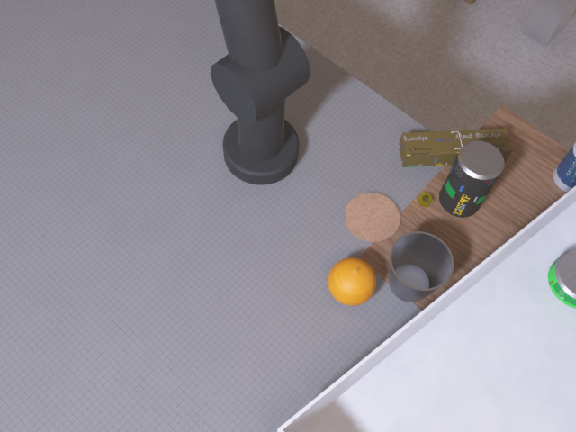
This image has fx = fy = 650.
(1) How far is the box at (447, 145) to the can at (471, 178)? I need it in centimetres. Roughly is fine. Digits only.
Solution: 13
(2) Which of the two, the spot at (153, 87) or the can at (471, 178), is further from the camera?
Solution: spot at (153, 87)
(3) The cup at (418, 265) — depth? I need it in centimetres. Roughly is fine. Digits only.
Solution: 96
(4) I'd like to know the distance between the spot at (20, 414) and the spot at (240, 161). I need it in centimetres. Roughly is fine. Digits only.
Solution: 47
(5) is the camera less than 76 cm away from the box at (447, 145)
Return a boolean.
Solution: false
